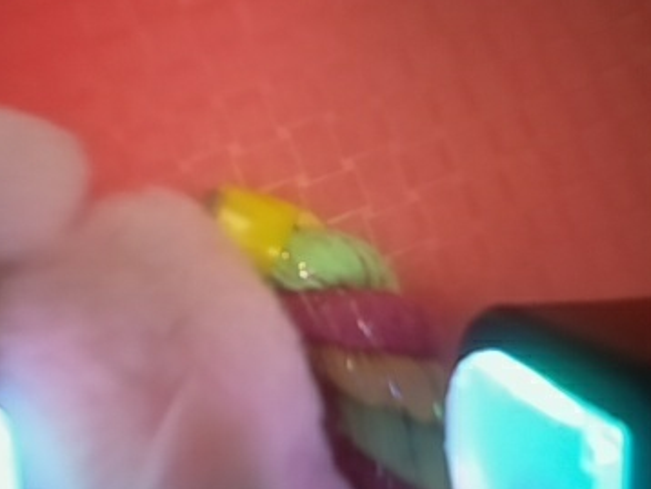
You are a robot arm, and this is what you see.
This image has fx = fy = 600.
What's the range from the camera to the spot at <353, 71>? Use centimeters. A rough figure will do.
The z-distance from the camera to the spot at <353, 71> is 10 centimeters.

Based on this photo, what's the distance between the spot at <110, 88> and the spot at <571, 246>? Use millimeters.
From the spot at <110, 88> to the spot at <571, 246> it is 79 millimeters.

